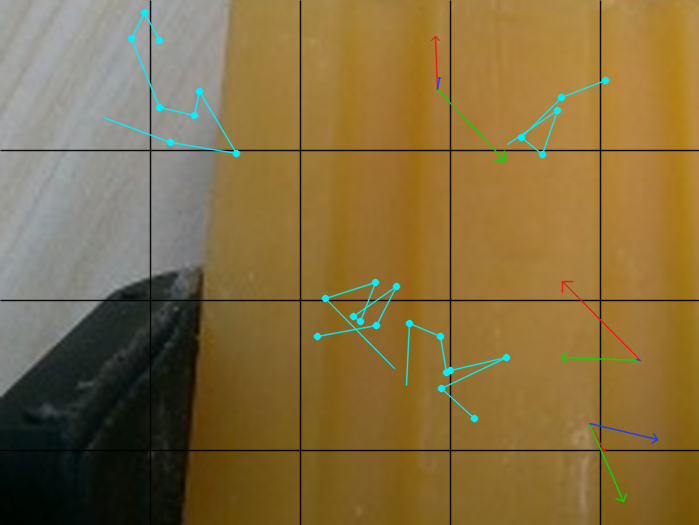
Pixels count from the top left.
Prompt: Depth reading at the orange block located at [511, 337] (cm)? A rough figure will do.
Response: 7

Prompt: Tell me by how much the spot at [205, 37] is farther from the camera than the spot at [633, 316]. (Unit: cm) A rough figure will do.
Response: 6

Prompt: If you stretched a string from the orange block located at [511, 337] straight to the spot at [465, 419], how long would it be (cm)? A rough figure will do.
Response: 1

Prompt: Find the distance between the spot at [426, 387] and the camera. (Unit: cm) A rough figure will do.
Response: 7

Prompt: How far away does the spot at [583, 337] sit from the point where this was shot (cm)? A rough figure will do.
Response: 7

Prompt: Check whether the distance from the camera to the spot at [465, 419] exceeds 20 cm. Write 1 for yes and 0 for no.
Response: 0

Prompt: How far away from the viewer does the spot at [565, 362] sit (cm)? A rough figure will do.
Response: 7

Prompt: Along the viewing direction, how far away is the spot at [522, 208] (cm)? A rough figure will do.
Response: 8

